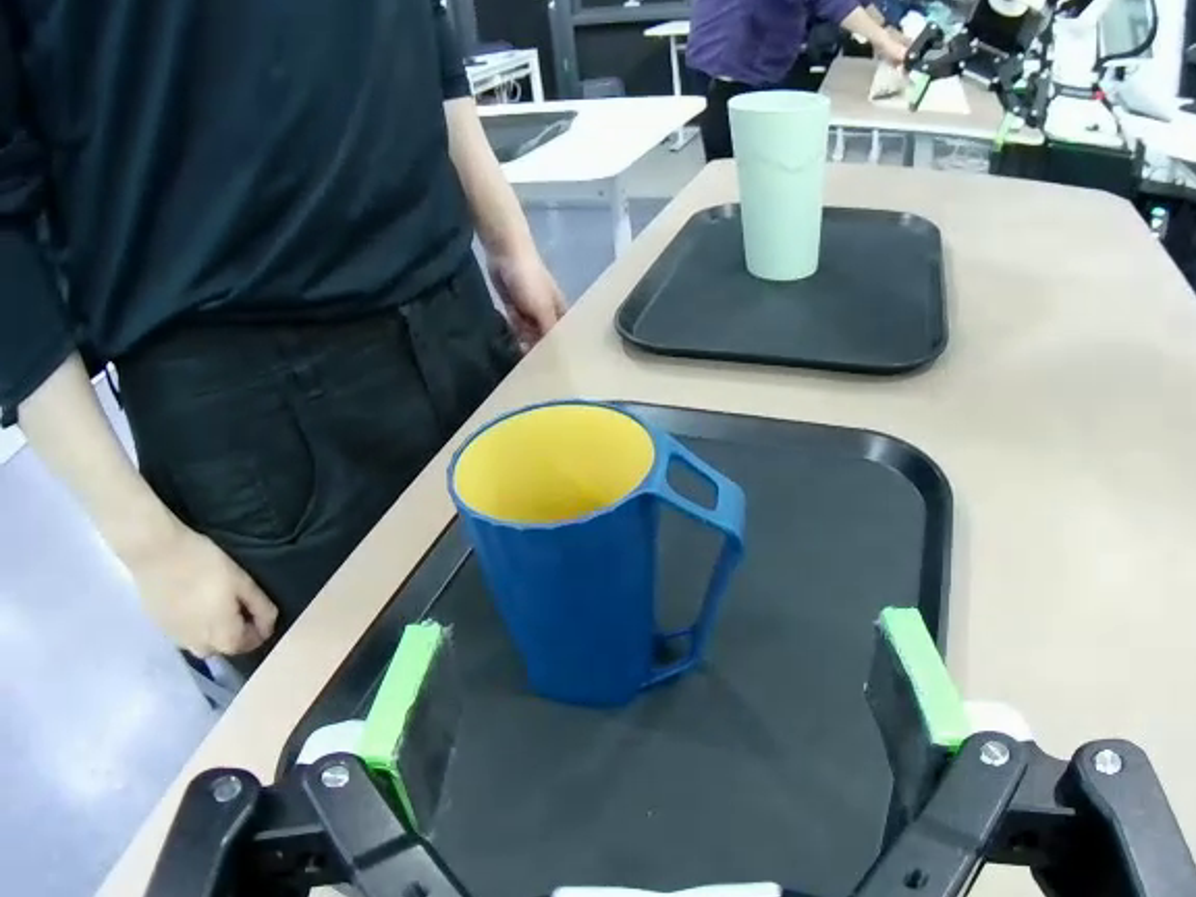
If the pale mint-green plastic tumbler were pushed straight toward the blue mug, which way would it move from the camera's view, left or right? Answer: left
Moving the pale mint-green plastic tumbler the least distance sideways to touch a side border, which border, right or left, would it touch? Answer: right
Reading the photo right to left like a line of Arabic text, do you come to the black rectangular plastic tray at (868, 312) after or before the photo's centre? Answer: before
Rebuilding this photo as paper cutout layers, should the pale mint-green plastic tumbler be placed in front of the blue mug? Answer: no
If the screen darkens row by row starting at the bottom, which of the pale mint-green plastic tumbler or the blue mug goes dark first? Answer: the blue mug
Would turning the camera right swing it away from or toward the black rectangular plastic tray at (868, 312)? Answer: toward
